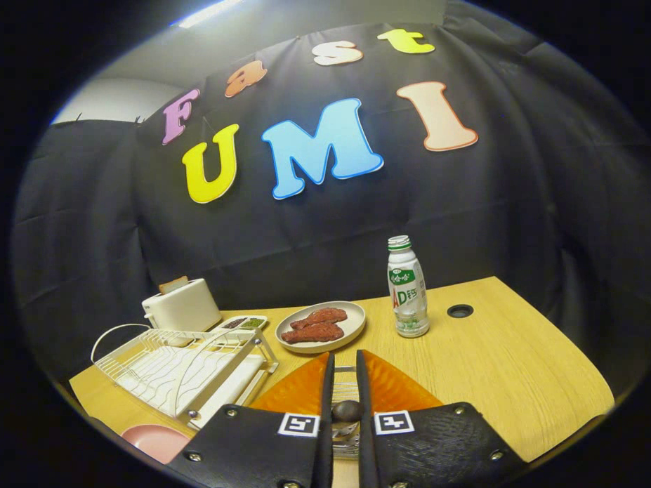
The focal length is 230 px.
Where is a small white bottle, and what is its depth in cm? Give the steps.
Pixel: (405, 271)
Opposite edges: (389, 289), (424, 283)
Size in pixels = √((424 - 389)² + (289 - 283)²) = 36 px
True size ≈ 5.7 cm
Depth = focal length × true size / size in pixels = 230 × 5.7 / 36 = 36.4 cm
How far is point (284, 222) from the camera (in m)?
0.670
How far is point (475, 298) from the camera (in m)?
0.445
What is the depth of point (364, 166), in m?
0.579
